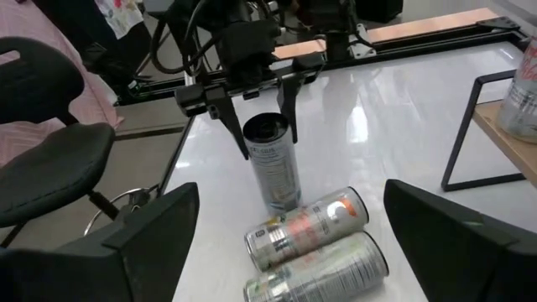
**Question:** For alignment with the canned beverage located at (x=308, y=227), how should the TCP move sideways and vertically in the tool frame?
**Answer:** Right: 3.8 cm and down: 14.7 cm.

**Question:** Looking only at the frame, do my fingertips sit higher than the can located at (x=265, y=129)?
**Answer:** No.

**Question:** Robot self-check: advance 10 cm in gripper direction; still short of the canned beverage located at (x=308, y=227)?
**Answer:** Yes.

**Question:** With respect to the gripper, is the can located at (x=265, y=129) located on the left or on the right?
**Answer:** Left.

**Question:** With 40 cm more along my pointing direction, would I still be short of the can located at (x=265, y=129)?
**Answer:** No.

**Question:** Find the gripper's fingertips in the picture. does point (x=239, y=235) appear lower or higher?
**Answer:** Lower.

